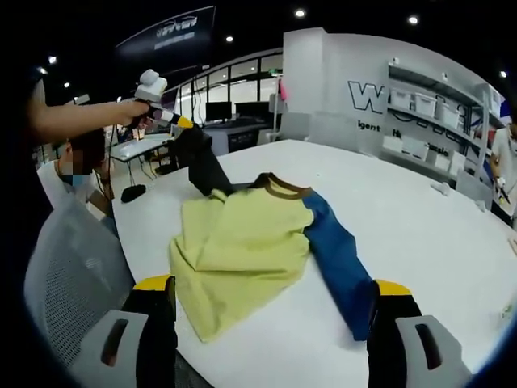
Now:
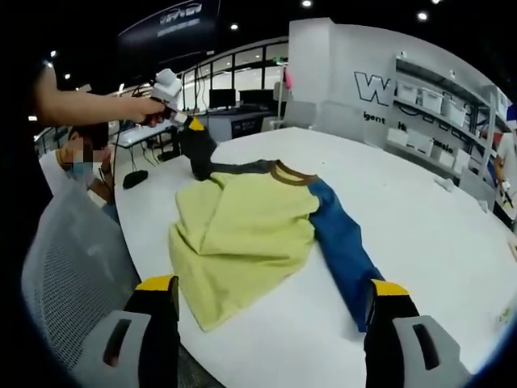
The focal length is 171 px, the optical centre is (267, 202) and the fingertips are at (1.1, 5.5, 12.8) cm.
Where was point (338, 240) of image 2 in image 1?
[332, 252]
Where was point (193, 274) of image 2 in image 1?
[191, 287]
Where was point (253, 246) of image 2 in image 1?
[249, 261]
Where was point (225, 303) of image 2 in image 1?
[223, 316]
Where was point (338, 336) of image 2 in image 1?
[334, 345]
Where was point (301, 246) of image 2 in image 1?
[297, 259]
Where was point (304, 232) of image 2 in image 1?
[299, 245]
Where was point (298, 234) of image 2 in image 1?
[293, 247]
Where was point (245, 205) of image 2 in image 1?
[241, 220]
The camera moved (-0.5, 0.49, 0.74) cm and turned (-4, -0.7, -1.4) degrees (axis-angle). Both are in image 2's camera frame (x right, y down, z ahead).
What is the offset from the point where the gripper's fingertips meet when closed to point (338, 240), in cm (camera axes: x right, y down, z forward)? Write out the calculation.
Match in image 1: (332, 252)
Lens distortion: small
Without the rotation = (332, 252) rotated by (4, 0.7, 1.4) degrees = (332, 241)
Shift in x = 332 - 338 = -6 px, too small to triangulate
Estimated depth: about 25.2 cm
Right of the camera: about 11.2 cm
Down from the camera: about 6.1 cm
From the fingertips = (right, down, depth) - fingertips = (11.2, 6.1, 25.2) - (1.1, 5.5, 12.8) = (10.1, 0.6, 12.4) cm
Is that point where the fingertips would close? no
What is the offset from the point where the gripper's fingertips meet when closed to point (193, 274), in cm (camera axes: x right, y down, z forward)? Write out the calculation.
Match in image 1: (191, 287)
Lens distortion: too large to triangulate
Estimated depth: about 20.3 cm
Right of the camera: about -10.1 cm
Down from the camera: about 9.9 cm
From the fingertips = (right, down, depth) - fingertips = (-10.1, 9.9, 20.3) - (1.1, 5.5, 12.8) = (-11.2, 4.4, 7.5) cm
Is that point where the fingertips would close? no
